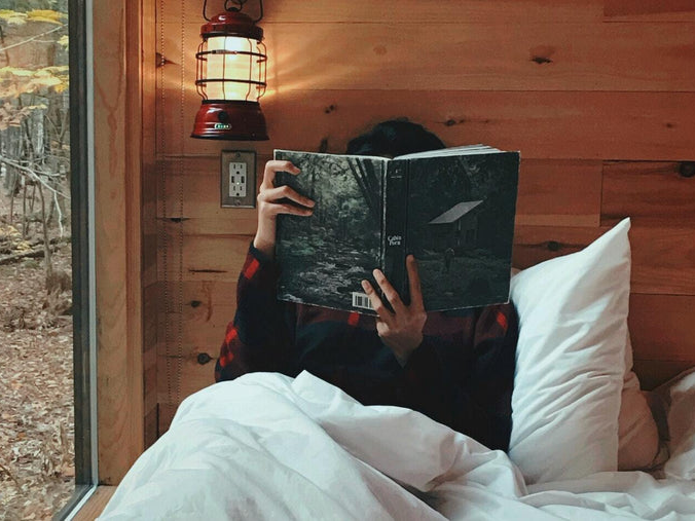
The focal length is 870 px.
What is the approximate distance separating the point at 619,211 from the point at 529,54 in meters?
0.35

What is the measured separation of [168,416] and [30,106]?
725mm

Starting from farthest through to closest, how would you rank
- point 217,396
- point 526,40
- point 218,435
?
point 526,40 → point 217,396 → point 218,435

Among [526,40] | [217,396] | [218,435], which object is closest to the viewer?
[218,435]

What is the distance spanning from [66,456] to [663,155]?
51.4 inches

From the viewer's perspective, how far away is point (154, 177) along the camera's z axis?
180 centimetres

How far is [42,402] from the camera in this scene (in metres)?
1.57

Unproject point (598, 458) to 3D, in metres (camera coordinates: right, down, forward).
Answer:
(0.38, 0.30, 1.31)

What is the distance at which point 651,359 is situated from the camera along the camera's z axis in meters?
1.73

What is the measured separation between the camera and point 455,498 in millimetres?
1155

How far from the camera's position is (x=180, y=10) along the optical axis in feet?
5.73

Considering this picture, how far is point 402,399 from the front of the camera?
4.73 feet

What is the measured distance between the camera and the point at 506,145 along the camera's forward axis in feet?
5.62

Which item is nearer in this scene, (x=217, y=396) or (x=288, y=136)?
(x=217, y=396)

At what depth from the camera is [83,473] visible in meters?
1.80

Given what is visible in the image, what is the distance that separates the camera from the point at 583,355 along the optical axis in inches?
51.8

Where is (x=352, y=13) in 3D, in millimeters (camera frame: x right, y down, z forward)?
(9, -488, 1716)

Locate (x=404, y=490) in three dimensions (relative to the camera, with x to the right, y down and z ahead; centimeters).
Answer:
(7, 27, 103)

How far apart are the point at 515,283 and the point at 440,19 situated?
550 mm

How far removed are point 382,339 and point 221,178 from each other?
1.90ft

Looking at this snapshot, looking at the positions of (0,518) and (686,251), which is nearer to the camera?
(0,518)

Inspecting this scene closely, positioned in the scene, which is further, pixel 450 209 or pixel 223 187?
pixel 223 187

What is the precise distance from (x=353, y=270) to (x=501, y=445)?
393mm
